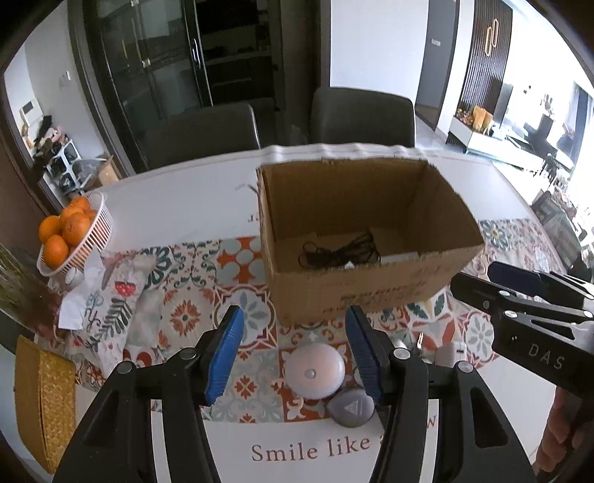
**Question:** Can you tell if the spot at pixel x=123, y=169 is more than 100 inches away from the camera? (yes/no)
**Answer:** no

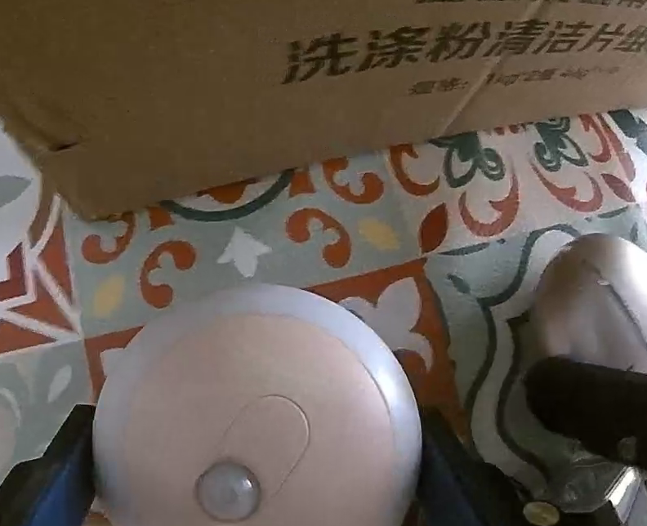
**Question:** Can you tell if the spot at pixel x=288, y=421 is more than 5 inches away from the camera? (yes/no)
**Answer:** no

